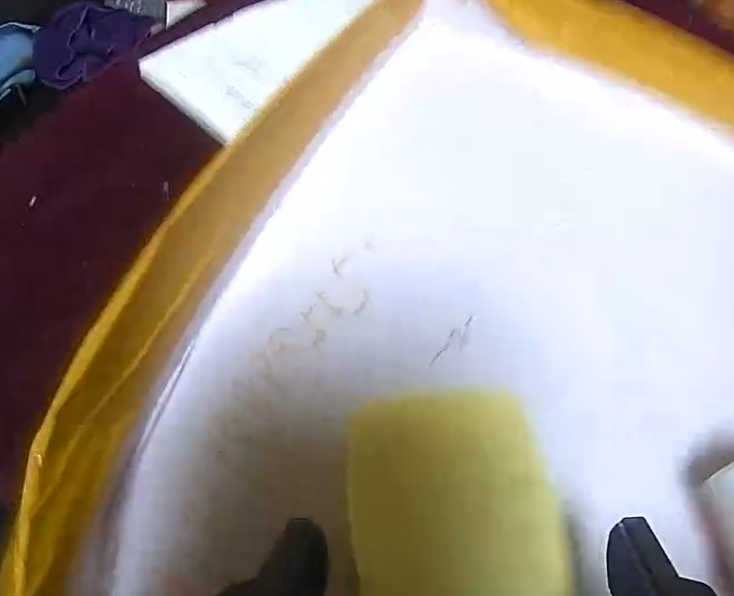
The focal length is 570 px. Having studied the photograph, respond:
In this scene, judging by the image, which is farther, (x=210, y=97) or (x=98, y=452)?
(x=210, y=97)

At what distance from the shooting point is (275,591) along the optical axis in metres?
0.084

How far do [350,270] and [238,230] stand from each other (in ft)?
0.115

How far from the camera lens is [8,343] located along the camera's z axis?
15.9 cm

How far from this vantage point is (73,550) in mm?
103

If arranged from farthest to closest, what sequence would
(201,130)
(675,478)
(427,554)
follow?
(201,130)
(675,478)
(427,554)

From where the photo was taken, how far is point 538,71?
24.3 cm

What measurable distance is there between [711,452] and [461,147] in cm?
13.7

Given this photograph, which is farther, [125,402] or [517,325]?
[517,325]

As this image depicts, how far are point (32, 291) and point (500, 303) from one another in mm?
153

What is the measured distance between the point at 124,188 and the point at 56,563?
0.138 m

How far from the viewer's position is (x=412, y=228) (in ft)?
0.595

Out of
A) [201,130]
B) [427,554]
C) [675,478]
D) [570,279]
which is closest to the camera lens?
[427,554]

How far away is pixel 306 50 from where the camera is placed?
23.9 centimetres

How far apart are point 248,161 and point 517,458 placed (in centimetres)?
10.3

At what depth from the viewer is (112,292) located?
0.171 m

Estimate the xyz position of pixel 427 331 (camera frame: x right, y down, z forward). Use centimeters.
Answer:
(1.7, 0.9, 16.0)

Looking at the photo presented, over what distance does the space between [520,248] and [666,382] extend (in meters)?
0.064

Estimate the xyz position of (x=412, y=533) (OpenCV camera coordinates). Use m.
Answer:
(0.008, 0.049, 0.112)

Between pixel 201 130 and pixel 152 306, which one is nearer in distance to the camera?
pixel 152 306

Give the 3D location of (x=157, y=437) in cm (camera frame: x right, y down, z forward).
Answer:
(-5.4, 3.3, 13.6)

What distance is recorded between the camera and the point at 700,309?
0.175 meters

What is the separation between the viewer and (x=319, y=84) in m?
0.178
